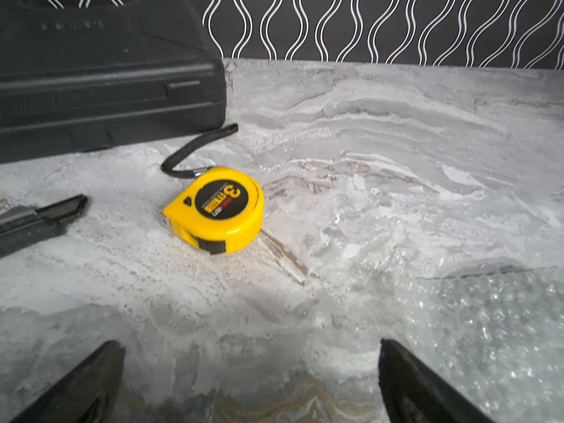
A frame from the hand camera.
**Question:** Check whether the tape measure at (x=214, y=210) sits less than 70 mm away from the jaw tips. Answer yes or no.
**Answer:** No.

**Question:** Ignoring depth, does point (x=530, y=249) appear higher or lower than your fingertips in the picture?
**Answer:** Higher.

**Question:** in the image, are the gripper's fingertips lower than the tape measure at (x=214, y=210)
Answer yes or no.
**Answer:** Yes.

